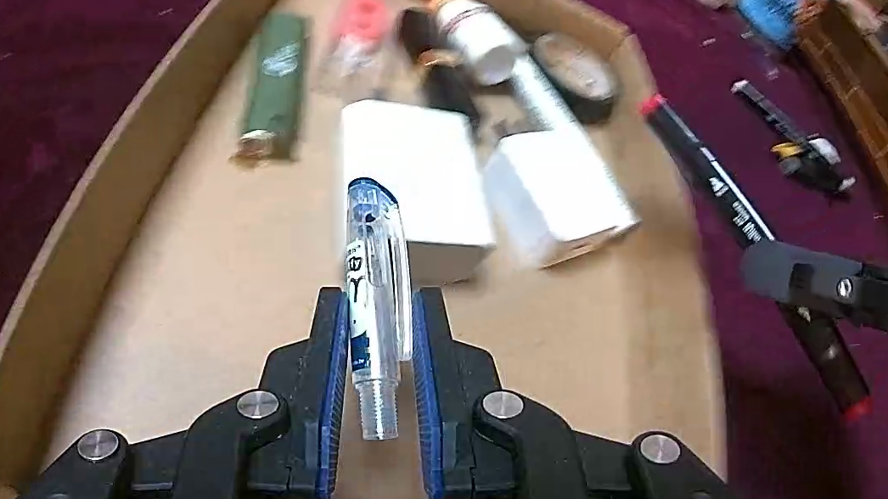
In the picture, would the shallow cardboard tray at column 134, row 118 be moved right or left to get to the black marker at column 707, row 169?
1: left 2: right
2: right
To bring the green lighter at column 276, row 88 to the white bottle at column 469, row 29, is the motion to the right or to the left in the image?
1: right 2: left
1: right
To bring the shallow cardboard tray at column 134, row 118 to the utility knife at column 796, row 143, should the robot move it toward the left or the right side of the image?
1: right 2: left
1: right
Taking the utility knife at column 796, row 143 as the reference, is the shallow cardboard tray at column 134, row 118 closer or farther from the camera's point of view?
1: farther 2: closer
2: closer
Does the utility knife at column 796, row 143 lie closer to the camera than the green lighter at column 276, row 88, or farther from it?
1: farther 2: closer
1: farther
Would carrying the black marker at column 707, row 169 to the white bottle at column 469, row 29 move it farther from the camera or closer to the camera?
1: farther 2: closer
1: farther
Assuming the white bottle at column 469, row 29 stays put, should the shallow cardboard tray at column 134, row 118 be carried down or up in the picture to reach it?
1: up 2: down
1: up
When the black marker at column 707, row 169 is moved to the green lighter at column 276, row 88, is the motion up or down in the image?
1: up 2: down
1: up
